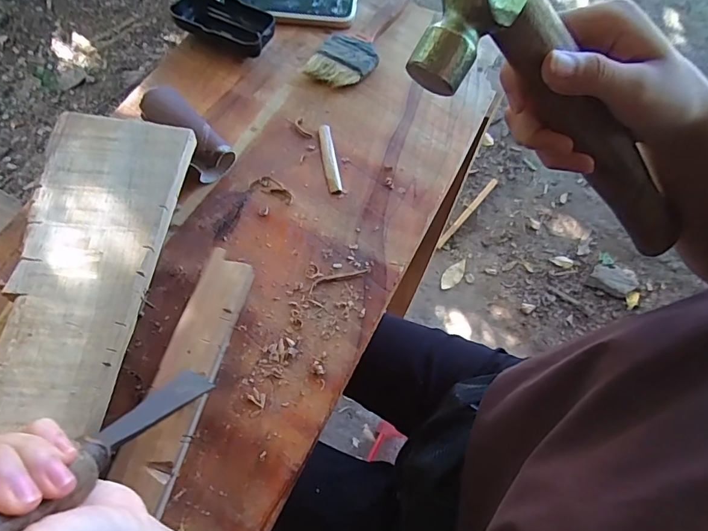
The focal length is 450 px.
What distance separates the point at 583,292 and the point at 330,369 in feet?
3.97

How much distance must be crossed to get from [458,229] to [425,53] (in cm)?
126.3

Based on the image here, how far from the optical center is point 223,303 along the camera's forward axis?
0.34 metres

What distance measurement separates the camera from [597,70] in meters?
0.25

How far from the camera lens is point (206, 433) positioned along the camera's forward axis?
316 mm

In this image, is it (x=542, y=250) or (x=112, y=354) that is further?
(x=542, y=250)

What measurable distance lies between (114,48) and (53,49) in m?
0.26

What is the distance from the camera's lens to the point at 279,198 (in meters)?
0.41

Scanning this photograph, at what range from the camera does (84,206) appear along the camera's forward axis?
32.6 cm

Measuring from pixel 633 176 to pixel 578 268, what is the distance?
3.756ft

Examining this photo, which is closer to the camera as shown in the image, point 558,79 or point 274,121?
point 558,79

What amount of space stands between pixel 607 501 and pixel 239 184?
35.7 cm

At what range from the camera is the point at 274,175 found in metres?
0.42

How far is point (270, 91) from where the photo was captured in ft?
1.55

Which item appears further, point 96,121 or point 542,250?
point 542,250

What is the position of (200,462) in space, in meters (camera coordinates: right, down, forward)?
(-0.110, 0.140, 0.305)

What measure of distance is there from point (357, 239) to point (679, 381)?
24.1 centimetres

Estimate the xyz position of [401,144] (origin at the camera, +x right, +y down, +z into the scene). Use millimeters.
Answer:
(43, -114, 451)

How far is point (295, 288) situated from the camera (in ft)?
1.22

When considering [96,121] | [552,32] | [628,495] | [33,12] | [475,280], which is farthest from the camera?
[33,12]

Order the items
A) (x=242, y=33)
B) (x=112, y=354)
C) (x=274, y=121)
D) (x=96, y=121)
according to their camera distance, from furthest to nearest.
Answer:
1. (x=242, y=33)
2. (x=274, y=121)
3. (x=96, y=121)
4. (x=112, y=354)

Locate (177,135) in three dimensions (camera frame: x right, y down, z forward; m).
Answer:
(-0.143, -0.103, 0.364)

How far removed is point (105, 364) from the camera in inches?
11.13
